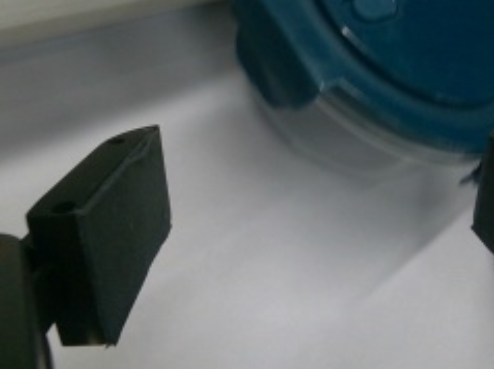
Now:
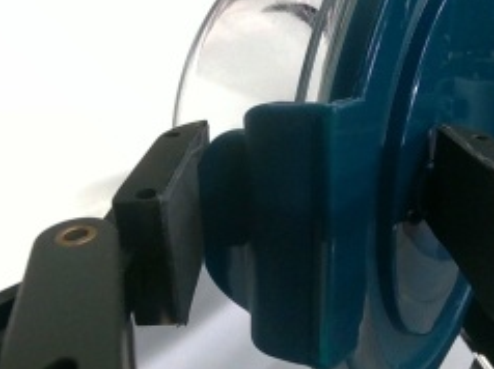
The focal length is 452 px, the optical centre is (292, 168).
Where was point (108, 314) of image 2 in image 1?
on the gripper
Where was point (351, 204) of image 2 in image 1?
moved
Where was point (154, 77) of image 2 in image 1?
out of view
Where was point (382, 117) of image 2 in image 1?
moved
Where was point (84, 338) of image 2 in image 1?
on the gripper
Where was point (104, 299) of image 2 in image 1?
on the gripper
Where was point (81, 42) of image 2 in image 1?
out of view
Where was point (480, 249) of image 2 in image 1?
on the gripper
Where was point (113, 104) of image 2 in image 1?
out of view
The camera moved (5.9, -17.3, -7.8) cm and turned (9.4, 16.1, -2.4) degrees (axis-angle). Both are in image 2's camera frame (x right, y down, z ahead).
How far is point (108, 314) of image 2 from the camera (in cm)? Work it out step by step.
Match in image 1: it moves with the camera, so can't triangulate
Depth by eye ≈ 5.7 cm
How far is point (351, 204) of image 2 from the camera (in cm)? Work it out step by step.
Match in image 1: it moved, so can't triangulate
Depth by eye ≈ 8.9 cm
